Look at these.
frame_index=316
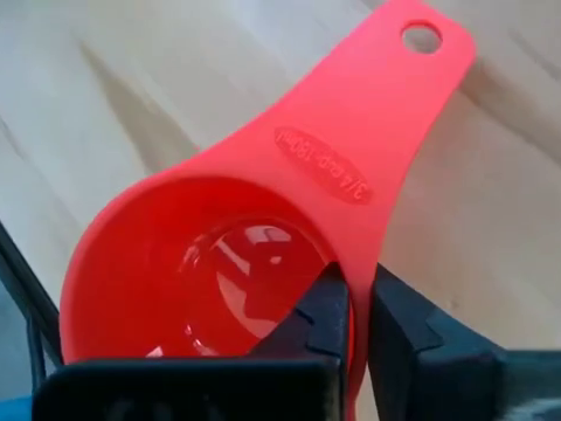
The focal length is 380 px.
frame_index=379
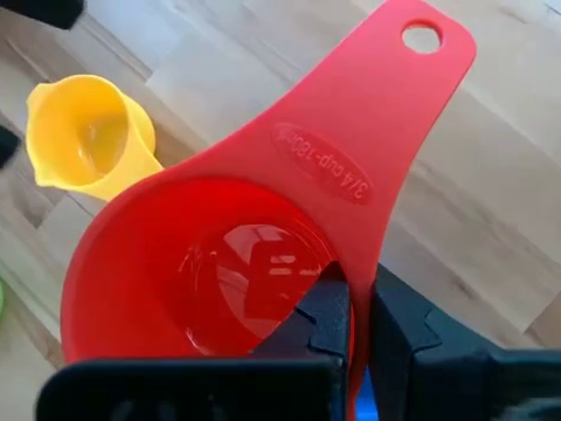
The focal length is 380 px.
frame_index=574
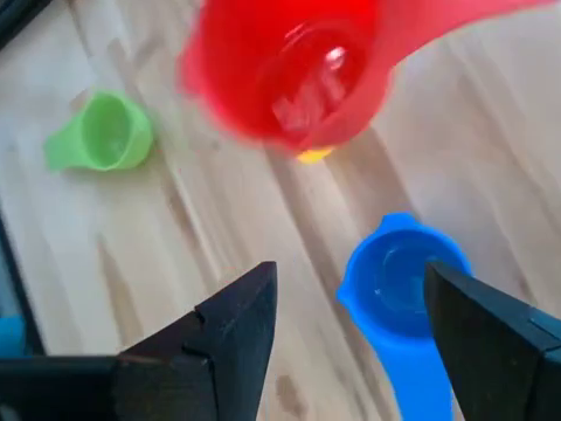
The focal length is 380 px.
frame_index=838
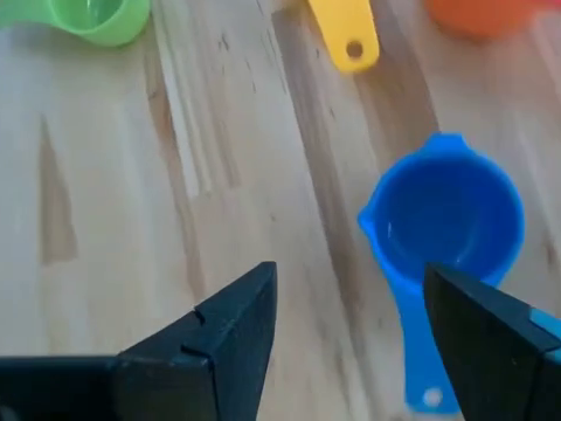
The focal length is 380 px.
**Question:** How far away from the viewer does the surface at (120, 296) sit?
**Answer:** Approx. 28.2 cm.

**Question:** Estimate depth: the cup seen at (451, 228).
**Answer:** Approx. 22.1 cm.

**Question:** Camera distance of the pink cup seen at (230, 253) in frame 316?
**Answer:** Approx. 13.3 cm.

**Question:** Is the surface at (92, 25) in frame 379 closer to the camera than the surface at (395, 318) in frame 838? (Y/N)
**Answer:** N.

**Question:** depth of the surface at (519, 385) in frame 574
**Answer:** Approx. 6.0 cm.

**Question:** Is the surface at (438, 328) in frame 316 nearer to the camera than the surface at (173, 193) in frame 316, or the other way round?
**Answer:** The surface at (438, 328) in frame 316.

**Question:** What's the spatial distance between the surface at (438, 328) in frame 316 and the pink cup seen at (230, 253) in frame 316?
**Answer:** Approx. 8.2 cm.

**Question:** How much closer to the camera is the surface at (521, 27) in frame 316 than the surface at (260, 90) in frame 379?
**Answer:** 15.9 cm.

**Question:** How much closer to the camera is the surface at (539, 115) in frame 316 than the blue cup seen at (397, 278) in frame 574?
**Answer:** 15.8 cm.

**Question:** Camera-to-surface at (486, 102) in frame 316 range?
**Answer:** Approx. 10.9 cm.

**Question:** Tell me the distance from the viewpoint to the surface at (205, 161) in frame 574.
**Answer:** Approx. 33.5 cm.

